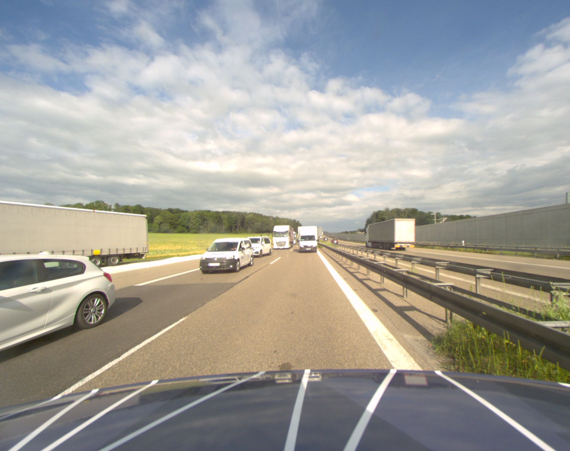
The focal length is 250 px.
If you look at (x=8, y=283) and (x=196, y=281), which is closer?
(x=8, y=283)

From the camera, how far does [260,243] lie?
2376 centimetres

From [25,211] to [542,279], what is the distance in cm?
2553

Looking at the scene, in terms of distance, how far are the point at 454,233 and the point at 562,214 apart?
1802 centimetres

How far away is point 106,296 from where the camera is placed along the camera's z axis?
5443 millimetres

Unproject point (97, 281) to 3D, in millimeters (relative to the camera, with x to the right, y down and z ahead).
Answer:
(-3681, 1137, 5363)

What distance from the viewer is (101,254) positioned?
755 inches

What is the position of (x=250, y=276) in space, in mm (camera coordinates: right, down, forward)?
(-1560, 2418, 12061)

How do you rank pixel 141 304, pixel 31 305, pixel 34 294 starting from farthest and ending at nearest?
pixel 141 304, pixel 34 294, pixel 31 305

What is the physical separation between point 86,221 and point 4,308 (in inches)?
694

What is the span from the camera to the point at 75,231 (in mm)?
17799

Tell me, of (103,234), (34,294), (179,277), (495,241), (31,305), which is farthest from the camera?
(495,241)

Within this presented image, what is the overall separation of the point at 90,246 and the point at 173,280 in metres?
10.5

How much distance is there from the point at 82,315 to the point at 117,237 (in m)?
17.8

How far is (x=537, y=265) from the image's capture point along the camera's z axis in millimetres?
13323

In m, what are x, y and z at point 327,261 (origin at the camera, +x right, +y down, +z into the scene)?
(3.09, 2.56, 17.58)

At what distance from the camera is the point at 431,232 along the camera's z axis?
47.7 metres

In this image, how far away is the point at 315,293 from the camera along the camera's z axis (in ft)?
25.0

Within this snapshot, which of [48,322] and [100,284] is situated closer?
[48,322]

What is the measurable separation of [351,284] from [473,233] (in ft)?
123

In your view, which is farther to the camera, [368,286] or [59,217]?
[59,217]

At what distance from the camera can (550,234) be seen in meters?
23.7

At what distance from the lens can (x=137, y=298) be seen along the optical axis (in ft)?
27.1
